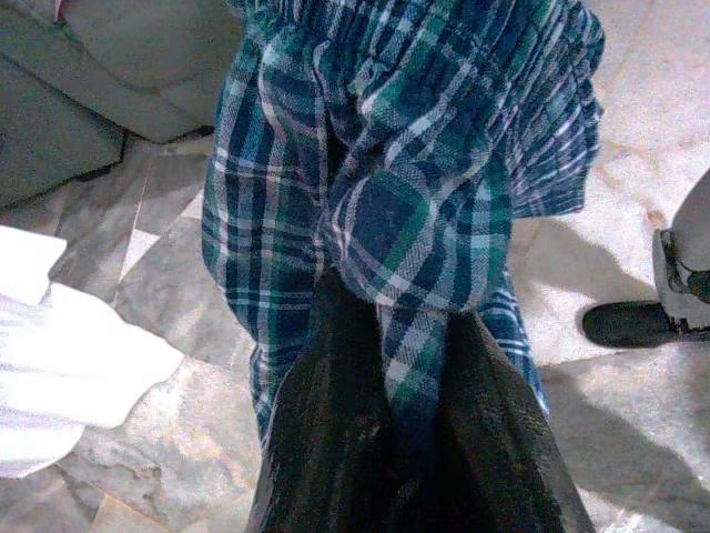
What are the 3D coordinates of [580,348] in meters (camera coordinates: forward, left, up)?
(0.647, -0.326, -0.122)

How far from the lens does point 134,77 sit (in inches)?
33.59

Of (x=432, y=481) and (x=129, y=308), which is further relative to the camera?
(x=129, y=308)

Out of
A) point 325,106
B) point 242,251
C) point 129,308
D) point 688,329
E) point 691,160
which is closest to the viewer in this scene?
point 325,106

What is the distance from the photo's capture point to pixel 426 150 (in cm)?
7.5

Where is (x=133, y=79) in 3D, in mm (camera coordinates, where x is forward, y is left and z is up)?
(861, 430, 357)

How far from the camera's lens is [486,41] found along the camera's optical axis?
0.080 metres

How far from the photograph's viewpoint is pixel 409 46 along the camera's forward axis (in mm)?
79

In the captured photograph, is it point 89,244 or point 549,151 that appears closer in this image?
point 549,151

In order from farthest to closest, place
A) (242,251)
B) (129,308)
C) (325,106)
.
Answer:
(129,308)
(242,251)
(325,106)

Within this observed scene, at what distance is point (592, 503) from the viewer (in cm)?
58.0

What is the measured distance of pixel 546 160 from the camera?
0.122 metres

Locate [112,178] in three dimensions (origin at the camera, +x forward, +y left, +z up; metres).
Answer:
(1.163, 0.636, 0.225)

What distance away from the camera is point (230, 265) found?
117 millimetres

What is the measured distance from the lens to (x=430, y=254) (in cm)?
6.1

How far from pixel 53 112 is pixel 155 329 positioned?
0.509 meters

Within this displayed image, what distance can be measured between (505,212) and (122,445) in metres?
1.018

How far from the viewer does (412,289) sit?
6.0cm

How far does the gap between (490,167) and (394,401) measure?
0.046 m

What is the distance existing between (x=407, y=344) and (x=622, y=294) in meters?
0.711

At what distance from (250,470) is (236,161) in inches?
31.06

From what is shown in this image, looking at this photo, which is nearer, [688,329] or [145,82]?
[688,329]

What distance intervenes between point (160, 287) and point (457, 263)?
102.2 centimetres
